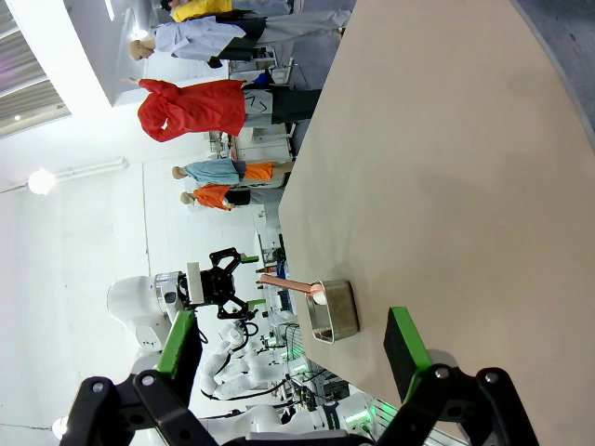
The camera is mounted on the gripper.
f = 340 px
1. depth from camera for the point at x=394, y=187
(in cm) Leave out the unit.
42.0
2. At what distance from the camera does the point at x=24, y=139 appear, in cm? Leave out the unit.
375.9
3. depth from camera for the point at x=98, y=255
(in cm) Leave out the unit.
468.3
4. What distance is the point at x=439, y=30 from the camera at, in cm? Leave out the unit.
26.9
